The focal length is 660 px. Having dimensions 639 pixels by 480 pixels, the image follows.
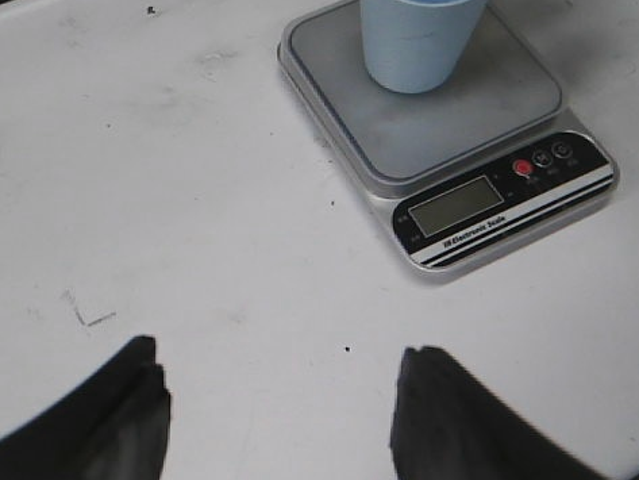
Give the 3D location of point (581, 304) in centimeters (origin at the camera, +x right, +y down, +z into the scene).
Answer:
(15.1, 3.7, 39.0)

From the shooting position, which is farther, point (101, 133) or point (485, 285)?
point (101, 133)

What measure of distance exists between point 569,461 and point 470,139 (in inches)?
13.15

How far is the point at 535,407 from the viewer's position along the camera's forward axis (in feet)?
1.19

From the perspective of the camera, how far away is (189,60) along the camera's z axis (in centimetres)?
47.6

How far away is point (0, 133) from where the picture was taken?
1.453 feet

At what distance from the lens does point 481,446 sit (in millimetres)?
89

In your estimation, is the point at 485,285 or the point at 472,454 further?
the point at 485,285

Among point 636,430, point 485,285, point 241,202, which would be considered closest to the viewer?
point 636,430

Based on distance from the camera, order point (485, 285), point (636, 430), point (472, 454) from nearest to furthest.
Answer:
point (472, 454)
point (636, 430)
point (485, 285)

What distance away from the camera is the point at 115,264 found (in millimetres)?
398

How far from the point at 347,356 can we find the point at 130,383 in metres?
0.28

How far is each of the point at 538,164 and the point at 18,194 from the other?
0.33 metres

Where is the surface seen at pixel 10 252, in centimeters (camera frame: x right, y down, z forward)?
(-19.0, 0.7, 40.1)

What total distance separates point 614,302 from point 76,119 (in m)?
0.36

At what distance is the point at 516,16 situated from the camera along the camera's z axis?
49.7 cm

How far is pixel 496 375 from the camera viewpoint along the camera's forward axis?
37.0cm

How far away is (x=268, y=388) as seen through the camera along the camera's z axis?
365mm

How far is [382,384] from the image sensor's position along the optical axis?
0.37 metres

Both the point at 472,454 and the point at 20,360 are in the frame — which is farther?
the point at 20,360

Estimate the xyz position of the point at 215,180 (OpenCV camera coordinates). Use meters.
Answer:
(-0.068, -0.039, 0.428)

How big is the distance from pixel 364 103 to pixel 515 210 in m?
0.11

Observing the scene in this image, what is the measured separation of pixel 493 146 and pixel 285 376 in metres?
0.18
